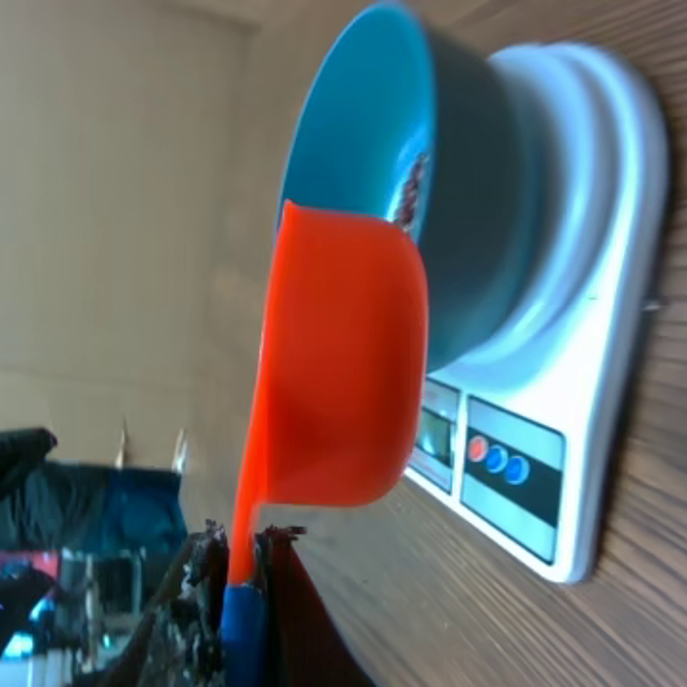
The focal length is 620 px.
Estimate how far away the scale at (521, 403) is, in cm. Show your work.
Physical size ≈ 21.0 cm
Opposite edges: (495, 540), (594, 48)
Size in the image = √((594 - 495)² + (540 - 48)²) = 502 px
Depth = focal length · physical size / size in the image = 620 · 21.0 / 502 = 25.9 cm
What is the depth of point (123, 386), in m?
1.08
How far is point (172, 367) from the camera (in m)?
1.09
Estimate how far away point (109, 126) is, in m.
0.96
